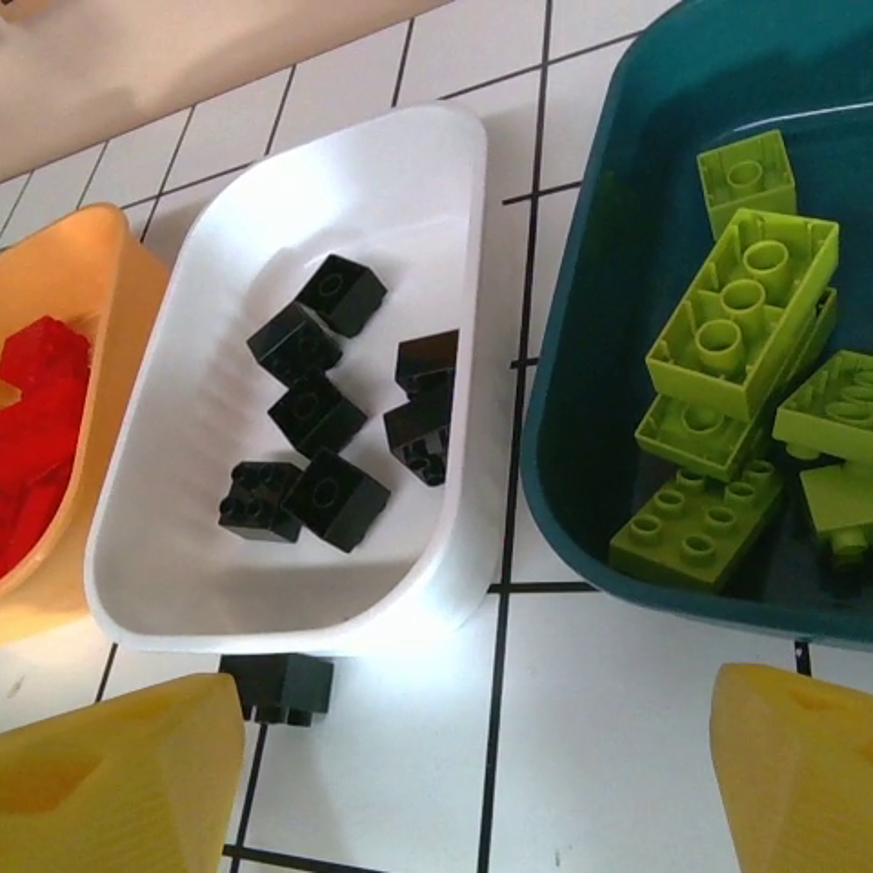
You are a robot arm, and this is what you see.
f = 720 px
Q1. Suppose a camera move to centre the lime brick located at column 862, row 404 is too small. Which side of centre will the lime brick located at column 862, row 404 still be on, right or left?
A. left
B. right
A1. B

Q2. For an observer opposite the camera and looking at it, does the lime brick located at column 862, row 404 appear to the left of the small lime-green plastic lego brick located at column 721, row 353?
A. no
B. yes
A2. B

Q3. If x were measured leftward from the right edge, which of the small lime-green plastic lego brick located at column 721, row 353 and the image centre would have the higher x, the centre or the object?
A. the centre
B. the object
A3. A

